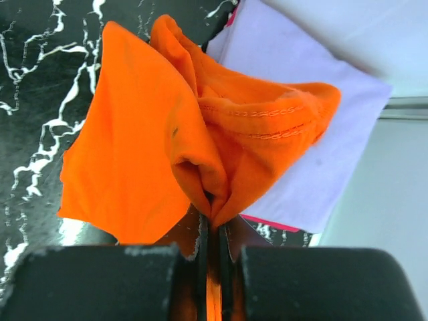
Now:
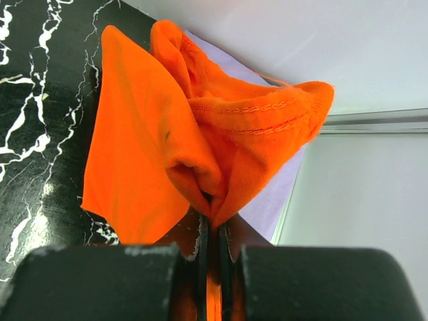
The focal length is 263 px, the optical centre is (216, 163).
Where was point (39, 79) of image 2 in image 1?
[92, 48]
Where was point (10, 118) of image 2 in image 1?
[64, 88]
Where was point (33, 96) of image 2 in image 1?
[86, 66]
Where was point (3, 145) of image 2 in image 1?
[57, 117]
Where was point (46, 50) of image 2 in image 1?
[100, 16]
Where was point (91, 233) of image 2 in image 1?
hidden
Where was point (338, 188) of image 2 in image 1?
[401, 182]
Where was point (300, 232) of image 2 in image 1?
[350, 225]
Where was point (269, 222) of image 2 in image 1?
[321, 213]
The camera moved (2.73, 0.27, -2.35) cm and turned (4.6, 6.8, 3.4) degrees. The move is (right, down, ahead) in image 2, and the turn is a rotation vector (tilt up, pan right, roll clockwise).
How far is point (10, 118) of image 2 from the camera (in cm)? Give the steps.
Same point in image 1: (64, 88)
Lens distortion: small
Without the rotation = (64, 88) rotated by (-4.6, -6.8, -3.4) degrees = (19, 116)
Disparity in x = 19 - 10 = 9 px, too small to triangulate
Depth ≈ 26.3 cm
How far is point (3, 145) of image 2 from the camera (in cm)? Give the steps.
Same point in image 1: (57, 117)
Lens distortion: small
Without the rotation = (57, 117) rotated by (-4.6, -6.8, -3.4) degrees = (11, 147)
Disparity in x = 11 - 3 = 8 px, too small to triangulate
Depth ≈ 26.3 cm
